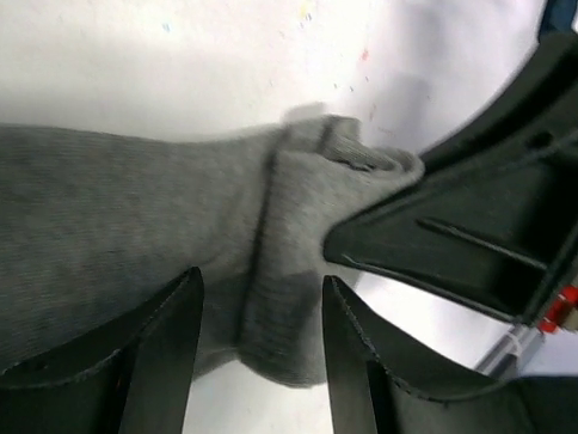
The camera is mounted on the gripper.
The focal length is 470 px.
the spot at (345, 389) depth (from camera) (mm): 93
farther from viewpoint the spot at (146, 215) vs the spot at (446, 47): spot at (446, 47)
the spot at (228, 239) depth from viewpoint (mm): 163
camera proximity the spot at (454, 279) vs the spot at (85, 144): spot at (85, 144)
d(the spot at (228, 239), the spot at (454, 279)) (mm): 85
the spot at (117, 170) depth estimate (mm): 129
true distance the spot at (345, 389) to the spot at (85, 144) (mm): 88
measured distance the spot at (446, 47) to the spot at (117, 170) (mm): 227
